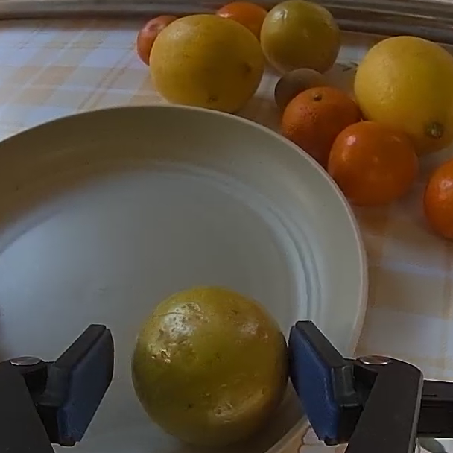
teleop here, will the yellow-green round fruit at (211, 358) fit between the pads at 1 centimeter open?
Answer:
no
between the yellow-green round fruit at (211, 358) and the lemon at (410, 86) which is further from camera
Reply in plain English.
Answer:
Of the yellow-green round fruit at (211, 358) and the lemon at (410, 86), the one farther from the camera is the lemon.
